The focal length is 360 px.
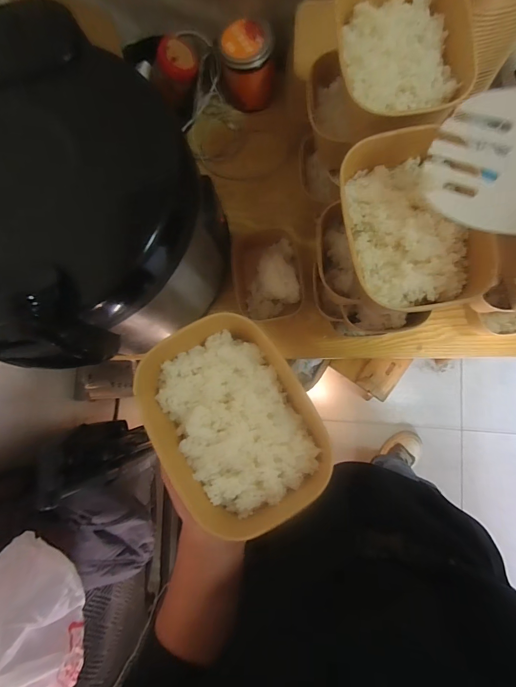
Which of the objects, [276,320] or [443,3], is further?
[276,320]

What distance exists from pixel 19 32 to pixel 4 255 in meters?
0.276

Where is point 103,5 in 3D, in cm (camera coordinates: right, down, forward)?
(-26.0, -56.9, 60.1)

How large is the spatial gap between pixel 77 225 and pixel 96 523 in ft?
1.855

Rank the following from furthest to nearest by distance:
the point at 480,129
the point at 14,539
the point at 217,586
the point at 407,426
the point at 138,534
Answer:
the point at 407,426 > the point at 138,534 > the point at 14,539 > the point at 217,586 > the point at 480,129

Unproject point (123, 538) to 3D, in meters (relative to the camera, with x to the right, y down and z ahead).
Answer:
(-0.270, 0.391, 0.721)

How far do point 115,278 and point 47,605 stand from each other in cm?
50.1

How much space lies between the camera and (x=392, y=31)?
0.370 metres

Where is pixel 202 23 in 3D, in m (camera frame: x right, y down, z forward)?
(-0.099, -0.567, 0.635)

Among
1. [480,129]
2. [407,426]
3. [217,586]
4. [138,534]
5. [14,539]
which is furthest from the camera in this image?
[407,426]

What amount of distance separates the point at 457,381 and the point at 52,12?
1.454 m

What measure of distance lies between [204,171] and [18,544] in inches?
29.99

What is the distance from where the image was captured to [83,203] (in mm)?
417

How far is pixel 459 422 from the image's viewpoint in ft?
4.400

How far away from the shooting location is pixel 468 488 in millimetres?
1316

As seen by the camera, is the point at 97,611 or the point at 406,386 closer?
the point at 97,611

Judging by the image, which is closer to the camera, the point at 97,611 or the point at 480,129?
the point at 480,129

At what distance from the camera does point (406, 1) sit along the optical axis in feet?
1.235

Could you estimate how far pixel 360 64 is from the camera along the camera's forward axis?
1.198 feet

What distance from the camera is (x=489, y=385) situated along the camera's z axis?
134.8 centimetres

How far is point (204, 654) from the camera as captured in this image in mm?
307

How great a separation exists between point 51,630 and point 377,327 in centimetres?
66.3

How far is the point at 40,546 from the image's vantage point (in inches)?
23.60
